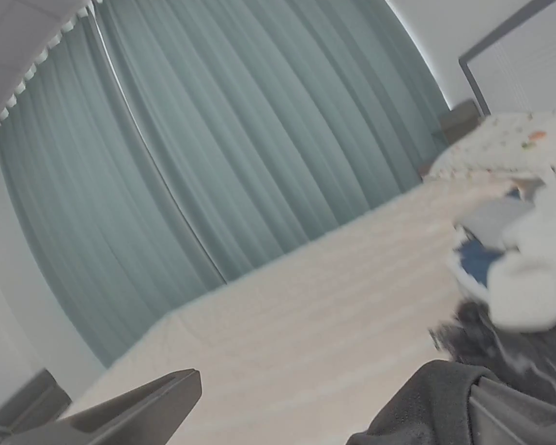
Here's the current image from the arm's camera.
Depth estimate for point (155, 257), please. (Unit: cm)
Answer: 161.8 cm
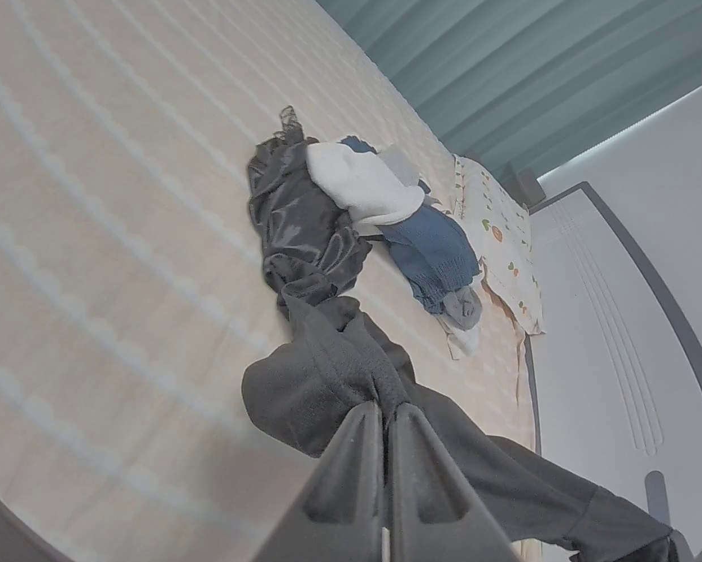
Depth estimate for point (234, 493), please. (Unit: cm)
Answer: 20.6 cm
